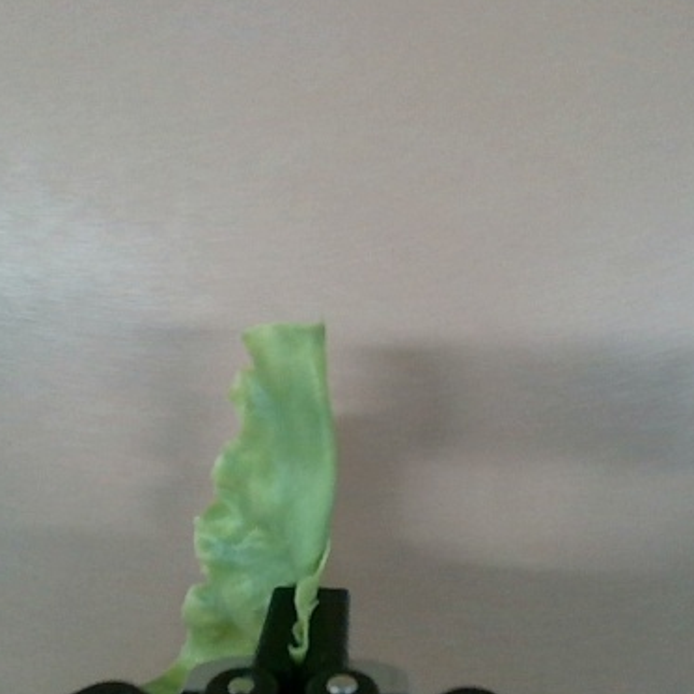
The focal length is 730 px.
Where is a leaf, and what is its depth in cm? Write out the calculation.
Position in the image: (277, 485)
Edges: (208, 506), (328, 540)
Size in pixels = sqrt((328 - 208)^2 + (540 - 506)^2) = 125 px
Actual size: about 2.8 cm
Depth = focal length * actual size / size in pixels = 730 * 2.8 / 125 = 16.4 cm
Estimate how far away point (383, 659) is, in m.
0.20
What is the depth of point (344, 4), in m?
0.19
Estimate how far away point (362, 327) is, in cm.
19.4
